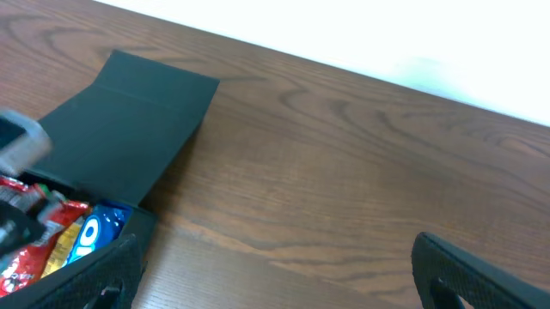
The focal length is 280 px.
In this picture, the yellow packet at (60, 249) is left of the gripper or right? Left
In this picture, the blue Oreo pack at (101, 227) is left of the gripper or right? Left
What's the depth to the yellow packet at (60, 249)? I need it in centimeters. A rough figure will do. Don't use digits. Thirty-four centimetres
